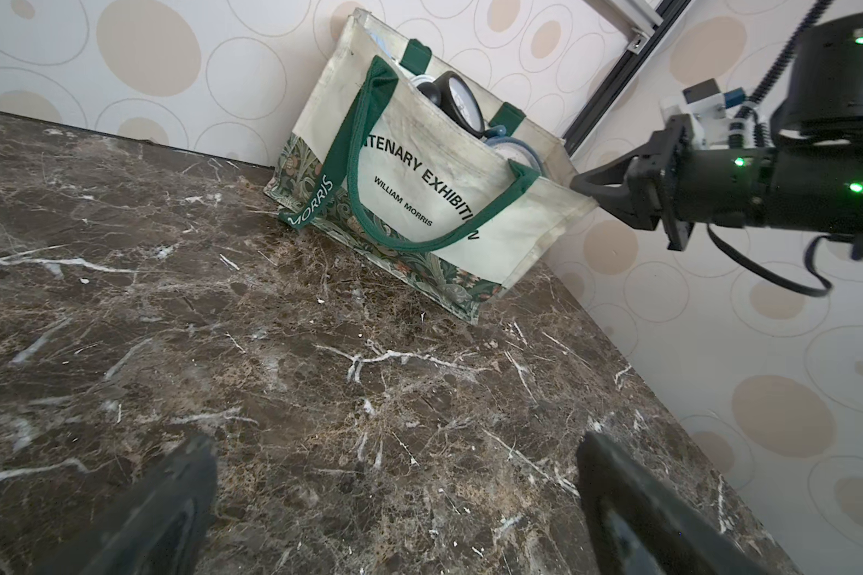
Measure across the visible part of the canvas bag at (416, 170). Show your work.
Actual size ≈ 32.1 cm
Opposite edges: (305, 105), (548, 247)
Size in pixels = √((548 − 305)² + (247 − 105)²) = 281 px
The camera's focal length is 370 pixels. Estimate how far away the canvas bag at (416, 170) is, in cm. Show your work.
Depth = focal length × actual size / size in pixels = 370 × 32.1 / 281 = 42.3 cm
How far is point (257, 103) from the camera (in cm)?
52.9
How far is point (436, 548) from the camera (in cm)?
28.3
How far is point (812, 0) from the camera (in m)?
0.537
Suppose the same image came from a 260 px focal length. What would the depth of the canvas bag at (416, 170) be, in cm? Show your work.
Depth = focal length × actual size / size in pixels = 260 × 32.1 / 281 = 29.7 cm
